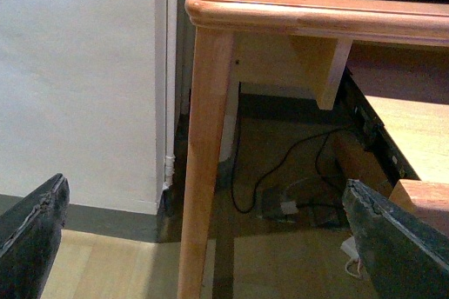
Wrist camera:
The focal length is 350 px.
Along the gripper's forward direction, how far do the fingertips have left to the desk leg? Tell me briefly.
About 257mm.

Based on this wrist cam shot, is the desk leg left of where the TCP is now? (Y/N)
N

